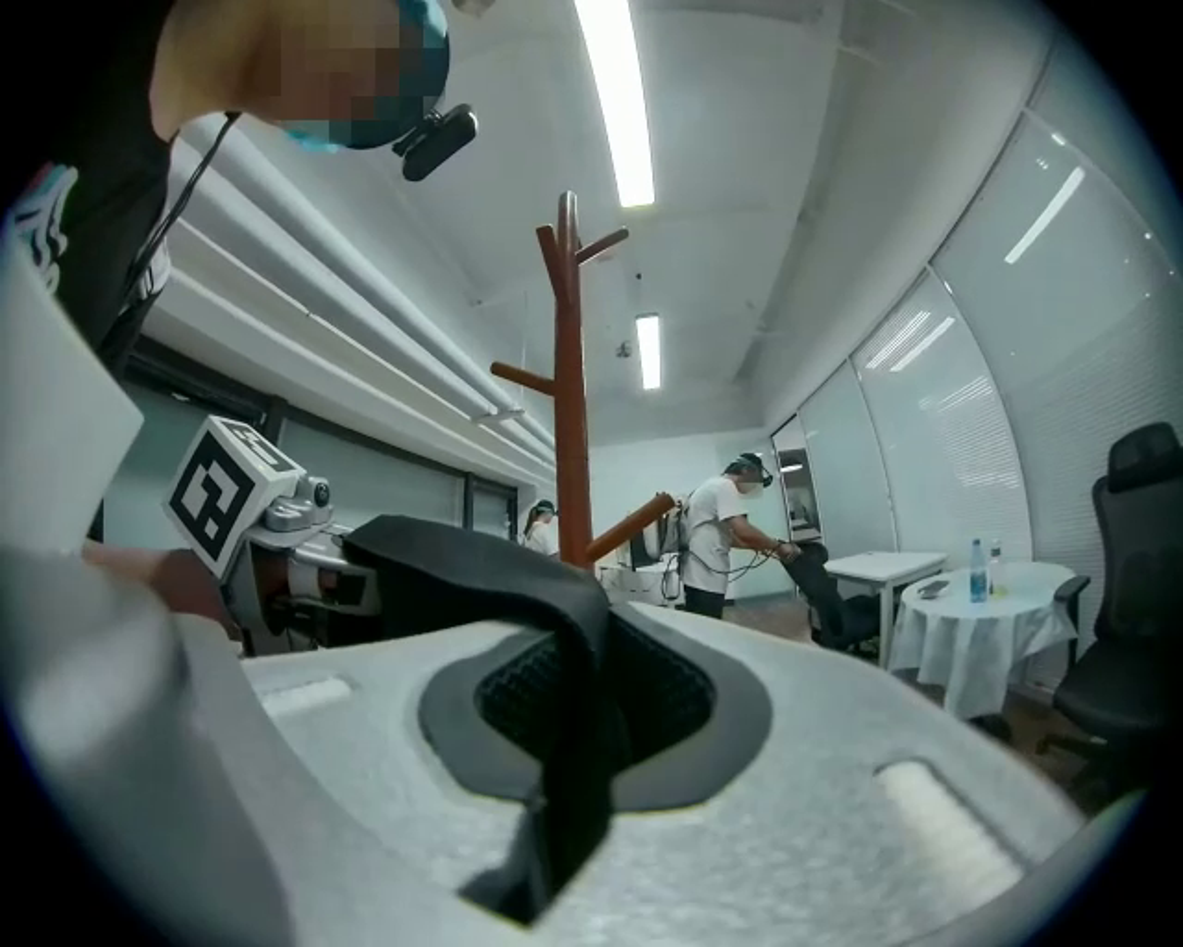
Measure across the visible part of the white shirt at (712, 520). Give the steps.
True size ≈ 68.2 cm
Endpoints: (697, 587), (723, 477)
Apparent size = sqrt((723 - 697)^2 + (587 - 477)^2) = 113 px
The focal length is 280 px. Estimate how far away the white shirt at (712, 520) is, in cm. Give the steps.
Distance from the camera = focal length * true size / apparent size = 280 * 68.2 / 113 = 169.0 cm
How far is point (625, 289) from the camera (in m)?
2.500
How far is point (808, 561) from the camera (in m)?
1.388
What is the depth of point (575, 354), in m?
0.301
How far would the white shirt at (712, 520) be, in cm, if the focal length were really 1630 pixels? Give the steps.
Distance from the camera = focal length * true size / apparent size = 1630 * 68.2 / 113 = 983.8 cm
